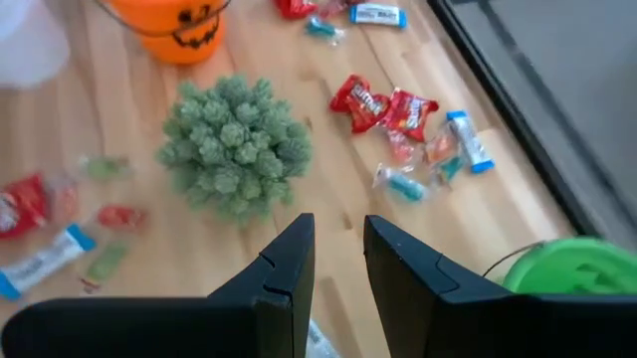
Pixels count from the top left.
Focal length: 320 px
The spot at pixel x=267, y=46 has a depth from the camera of 49 centimeters.
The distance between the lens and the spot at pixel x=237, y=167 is 28 centimeters.
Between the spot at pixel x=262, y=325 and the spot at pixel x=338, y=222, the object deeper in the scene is the spot at pixel x=338, y=222.
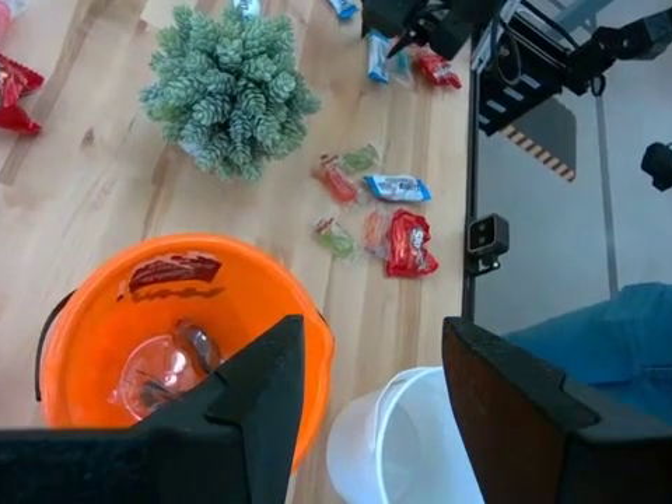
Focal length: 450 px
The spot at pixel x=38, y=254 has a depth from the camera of 36 centimeters.
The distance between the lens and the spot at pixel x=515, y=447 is 7 centimeters.
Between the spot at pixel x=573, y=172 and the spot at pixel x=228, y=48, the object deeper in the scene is the spot at pixel x=573, y=172.
